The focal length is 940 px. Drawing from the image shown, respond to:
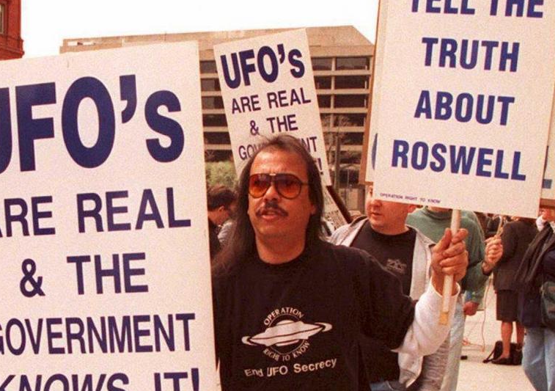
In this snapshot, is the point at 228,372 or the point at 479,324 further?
the point at 479,324

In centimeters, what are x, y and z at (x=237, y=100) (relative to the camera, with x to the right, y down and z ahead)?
(-31, -72, 708)

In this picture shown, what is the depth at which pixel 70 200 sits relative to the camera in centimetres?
287

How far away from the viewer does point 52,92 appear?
9.51 ft

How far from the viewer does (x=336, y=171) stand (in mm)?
58250

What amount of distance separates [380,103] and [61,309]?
51.7 inches

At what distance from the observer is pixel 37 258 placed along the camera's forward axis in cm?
288

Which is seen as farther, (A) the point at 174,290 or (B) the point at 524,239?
(B) the point at 524,239

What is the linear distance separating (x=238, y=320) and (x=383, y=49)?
1126 millimetres

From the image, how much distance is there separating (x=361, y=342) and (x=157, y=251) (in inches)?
54.8

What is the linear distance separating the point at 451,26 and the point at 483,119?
0.35 metres

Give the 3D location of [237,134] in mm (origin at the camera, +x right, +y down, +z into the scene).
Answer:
(-296, -454, 6982)

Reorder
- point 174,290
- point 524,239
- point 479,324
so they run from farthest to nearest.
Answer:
1. point 479,324
2. point 524,239
3. point 174,290

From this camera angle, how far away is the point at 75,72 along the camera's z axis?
288cm

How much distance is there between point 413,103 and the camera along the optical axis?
3272 mm

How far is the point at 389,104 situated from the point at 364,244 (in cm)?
122

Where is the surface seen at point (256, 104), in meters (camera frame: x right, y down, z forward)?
(-0.15, -0.68, 7.03)

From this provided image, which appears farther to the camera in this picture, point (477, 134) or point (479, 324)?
point (479, 324)

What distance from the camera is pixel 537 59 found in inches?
125

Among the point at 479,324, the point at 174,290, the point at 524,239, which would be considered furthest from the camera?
the point at 479,324

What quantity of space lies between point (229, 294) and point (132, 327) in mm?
323

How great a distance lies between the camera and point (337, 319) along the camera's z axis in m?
2.86

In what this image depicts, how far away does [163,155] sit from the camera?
9.18 ft
